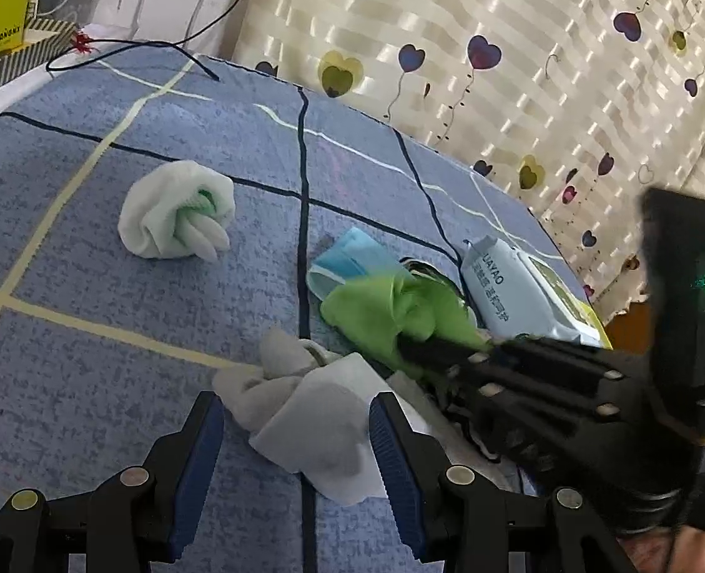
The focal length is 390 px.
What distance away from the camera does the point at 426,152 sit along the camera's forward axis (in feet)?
1.929

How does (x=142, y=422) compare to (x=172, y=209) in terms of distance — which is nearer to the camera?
(x=142, y=422)

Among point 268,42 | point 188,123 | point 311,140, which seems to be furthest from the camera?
point 268,42

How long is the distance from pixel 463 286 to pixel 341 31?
0.424 metres

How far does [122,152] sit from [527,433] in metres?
0.296

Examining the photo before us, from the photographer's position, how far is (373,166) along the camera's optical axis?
1.437ft

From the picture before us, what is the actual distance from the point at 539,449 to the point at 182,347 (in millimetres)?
158

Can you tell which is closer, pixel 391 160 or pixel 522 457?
pixel 522 457

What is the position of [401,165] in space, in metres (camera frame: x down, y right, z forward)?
(-0.158, 0.067, 0.489)

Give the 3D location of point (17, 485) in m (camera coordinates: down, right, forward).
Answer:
(0.075, -0.122, 0.087)

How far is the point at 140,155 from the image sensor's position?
24.2cm

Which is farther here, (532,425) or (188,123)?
(188,123)

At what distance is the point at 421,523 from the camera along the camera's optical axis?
0.067 metres

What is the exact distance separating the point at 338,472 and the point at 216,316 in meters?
0.101

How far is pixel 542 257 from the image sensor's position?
56.6cm

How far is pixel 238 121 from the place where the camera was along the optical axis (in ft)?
1.141

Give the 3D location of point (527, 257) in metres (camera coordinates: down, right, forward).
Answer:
(-0.027, 0.159, 0.323)

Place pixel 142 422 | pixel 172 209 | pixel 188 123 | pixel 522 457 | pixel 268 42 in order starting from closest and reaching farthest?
1. pixel 522 457
2. pixel 142 422
3. pixel 172 209
4. pixel 188 123
5. pixel 268 42

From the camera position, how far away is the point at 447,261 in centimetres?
35.8

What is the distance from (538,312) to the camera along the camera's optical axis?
285 mm

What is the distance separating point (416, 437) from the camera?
94mm

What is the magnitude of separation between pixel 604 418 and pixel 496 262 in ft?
0.762

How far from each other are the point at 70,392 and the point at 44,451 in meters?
0.029
